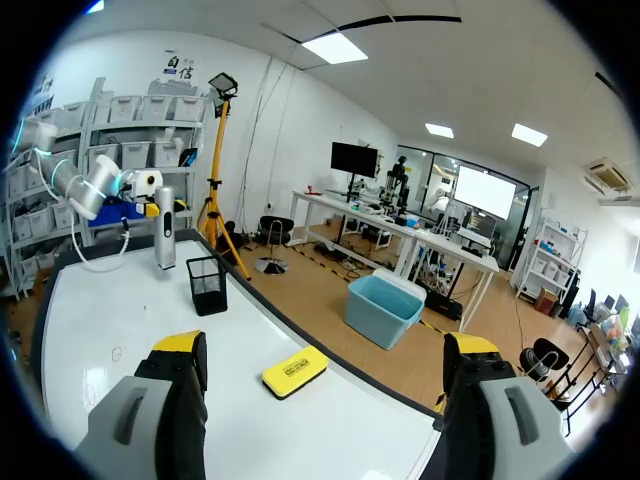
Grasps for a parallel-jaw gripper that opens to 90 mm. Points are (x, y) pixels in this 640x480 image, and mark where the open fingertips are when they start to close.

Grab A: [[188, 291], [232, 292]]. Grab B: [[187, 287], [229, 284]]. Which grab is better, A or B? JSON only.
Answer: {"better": "B", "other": "slips"}

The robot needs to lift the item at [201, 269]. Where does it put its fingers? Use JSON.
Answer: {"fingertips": [[186, 283], [228, 284]]}

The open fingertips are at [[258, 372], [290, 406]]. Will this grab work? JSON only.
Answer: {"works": false, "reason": "off_balance"}

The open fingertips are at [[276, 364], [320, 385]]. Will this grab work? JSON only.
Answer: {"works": true}

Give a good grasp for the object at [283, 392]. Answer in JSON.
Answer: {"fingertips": [[279, 358], [310, 395]]}

